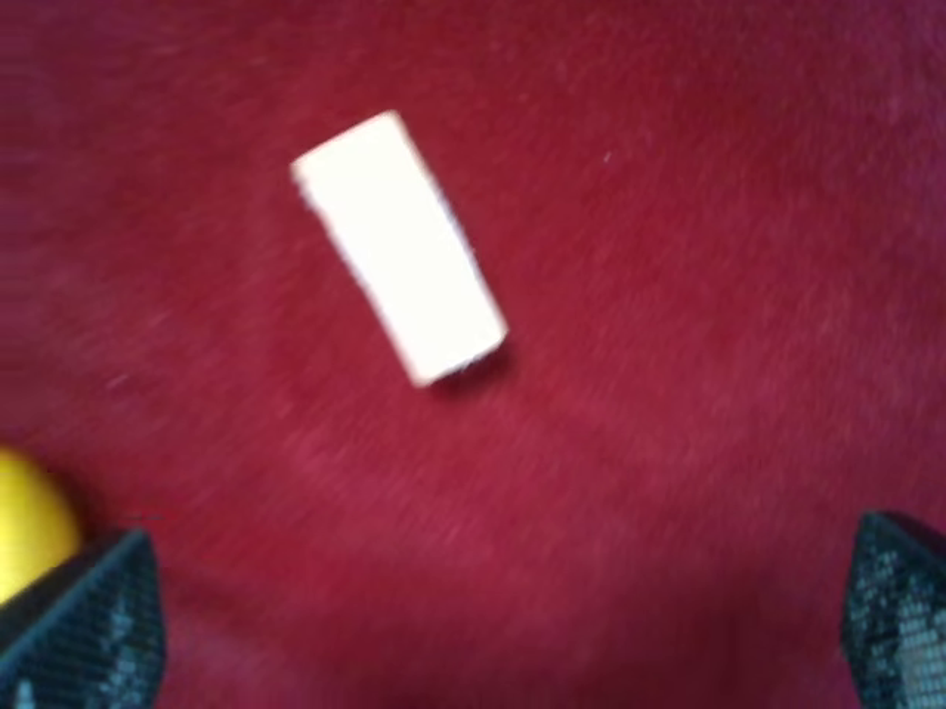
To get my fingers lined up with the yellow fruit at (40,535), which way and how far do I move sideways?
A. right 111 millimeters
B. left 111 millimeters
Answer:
B. left 111 millimeters
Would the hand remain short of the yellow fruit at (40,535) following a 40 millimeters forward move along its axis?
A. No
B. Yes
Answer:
B. Yes
